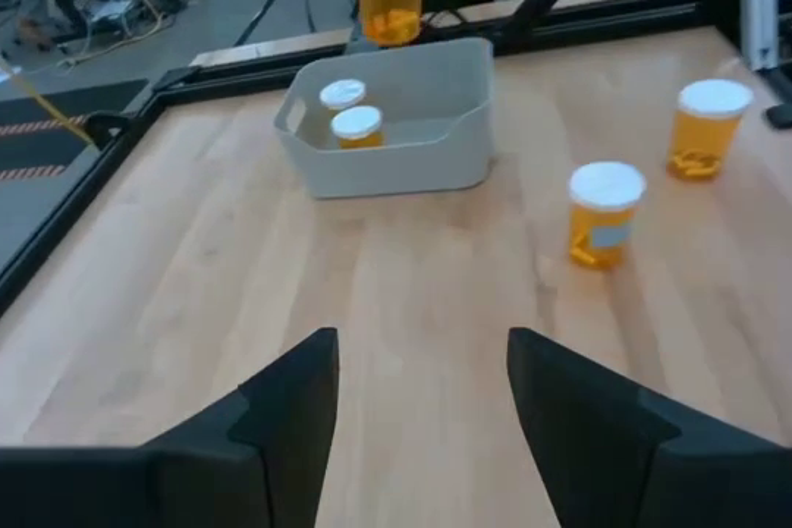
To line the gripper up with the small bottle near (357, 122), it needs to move 3.3 centimeters to the left.
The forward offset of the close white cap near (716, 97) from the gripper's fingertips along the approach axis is 27.3 centimeters.
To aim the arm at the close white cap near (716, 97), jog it 23.6 centimeters to the right and 5.6 centimeters up.
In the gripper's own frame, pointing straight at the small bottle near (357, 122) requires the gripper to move up.
